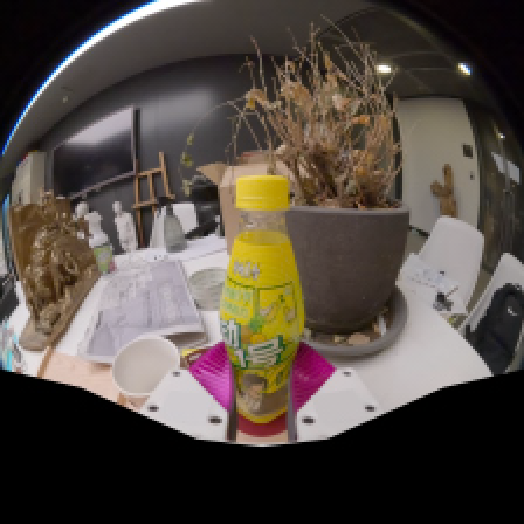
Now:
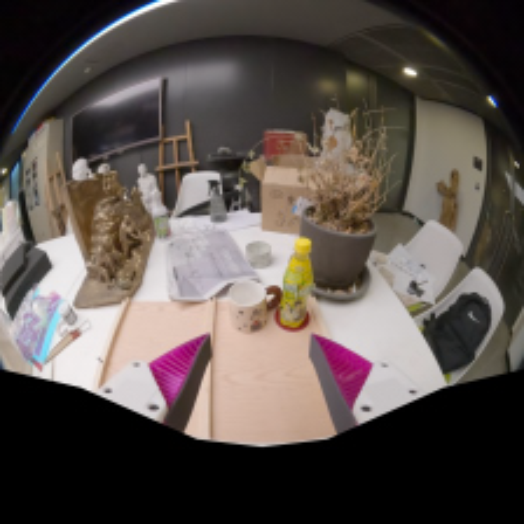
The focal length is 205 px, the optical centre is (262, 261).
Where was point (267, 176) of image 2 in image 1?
[227, 177]
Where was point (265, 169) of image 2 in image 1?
[225, 171]
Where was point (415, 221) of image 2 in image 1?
[414, 232]
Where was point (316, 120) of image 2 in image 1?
hidden
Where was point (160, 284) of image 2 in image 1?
[82, 333]
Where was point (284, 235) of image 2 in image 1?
hidden
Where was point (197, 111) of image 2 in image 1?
[171, 141]
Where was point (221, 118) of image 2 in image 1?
[195, 146]
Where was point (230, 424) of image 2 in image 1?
out of view
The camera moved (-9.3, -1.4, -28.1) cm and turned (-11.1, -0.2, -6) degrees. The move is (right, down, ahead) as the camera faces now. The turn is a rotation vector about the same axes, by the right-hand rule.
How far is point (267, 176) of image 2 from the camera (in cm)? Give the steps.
Match in image 1: (227, 177)
Lens distortion: too large to triangulate
Depth ≈ 79.1 cm
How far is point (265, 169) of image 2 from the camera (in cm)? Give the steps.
Match in image 1: (225, 171)
Lens distortion: too large to triangulate
Depth ≈ 83.2 cm
